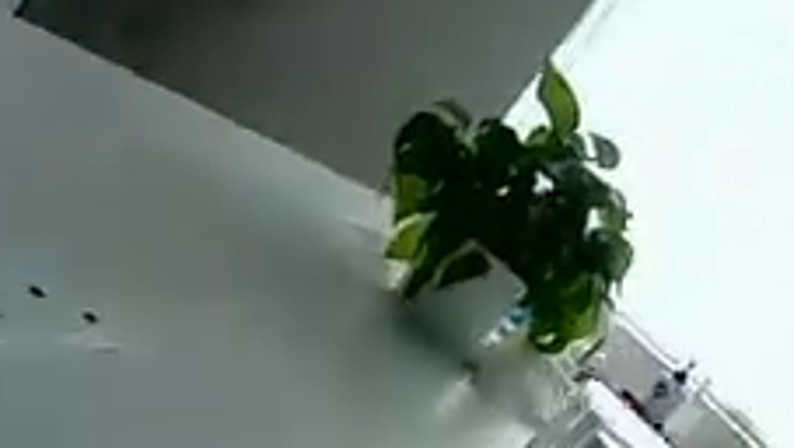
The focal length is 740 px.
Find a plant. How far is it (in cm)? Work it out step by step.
Location: (484, 190)
Edges: (473, 121), (558, 351)
Apparent size = √((558 - 473)² + (351 - 121)²) = 245 px
True size ≈ 30.9 cm
Depth = focal length · true size / apparent size = 740 · 30.9 / 245 = 93.3 cm
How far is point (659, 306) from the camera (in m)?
2.136
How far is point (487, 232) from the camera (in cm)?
86.5
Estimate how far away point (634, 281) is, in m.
2.186
